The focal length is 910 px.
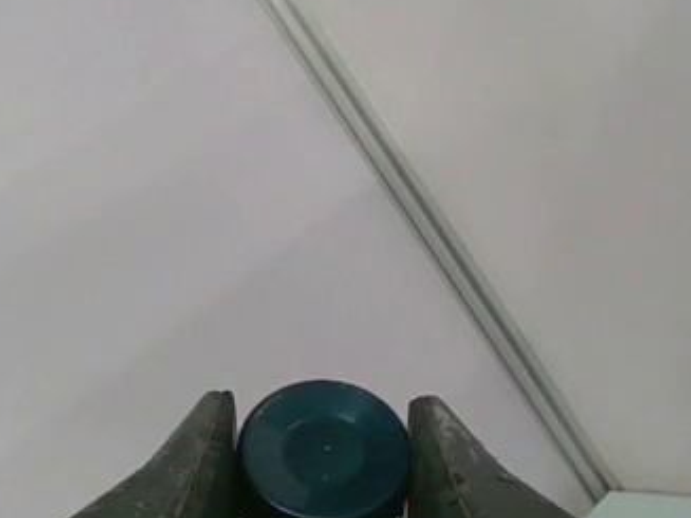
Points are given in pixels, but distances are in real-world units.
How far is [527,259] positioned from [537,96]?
0.20 m

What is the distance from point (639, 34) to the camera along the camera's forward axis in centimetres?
70.6

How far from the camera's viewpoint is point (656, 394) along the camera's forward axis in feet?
3.00

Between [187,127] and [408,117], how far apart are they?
0.775 feet

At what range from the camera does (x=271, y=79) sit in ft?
3.32

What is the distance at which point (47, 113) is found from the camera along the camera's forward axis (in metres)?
0.91

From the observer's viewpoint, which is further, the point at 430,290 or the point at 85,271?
the point at 430,290

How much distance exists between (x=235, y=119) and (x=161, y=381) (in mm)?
292

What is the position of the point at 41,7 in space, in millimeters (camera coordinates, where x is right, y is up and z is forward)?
(-307, 253, 922)

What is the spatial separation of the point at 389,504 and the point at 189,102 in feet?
2.89

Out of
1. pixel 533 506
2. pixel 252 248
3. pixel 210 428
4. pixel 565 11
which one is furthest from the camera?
pixel 252 248

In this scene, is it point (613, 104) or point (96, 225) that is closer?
point (613, 104)

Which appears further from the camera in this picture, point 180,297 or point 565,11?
point 180,297

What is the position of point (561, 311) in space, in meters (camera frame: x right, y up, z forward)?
(0.227, -0.057, 0.963)

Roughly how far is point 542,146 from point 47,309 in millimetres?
494

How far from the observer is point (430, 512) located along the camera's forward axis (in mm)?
102

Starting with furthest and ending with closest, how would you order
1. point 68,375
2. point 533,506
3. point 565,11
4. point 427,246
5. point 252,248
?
point 427,246 → point 252,248 → point 68,375 → point 565,11 → point 533,506

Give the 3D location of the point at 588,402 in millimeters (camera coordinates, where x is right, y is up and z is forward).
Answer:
(270, -161, 1009)

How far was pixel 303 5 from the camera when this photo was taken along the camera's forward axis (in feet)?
3.36

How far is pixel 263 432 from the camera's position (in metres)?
0.13

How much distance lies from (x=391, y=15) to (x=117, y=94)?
29.0cm

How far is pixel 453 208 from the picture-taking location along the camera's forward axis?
101.2cm

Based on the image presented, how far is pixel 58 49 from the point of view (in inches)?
36.25
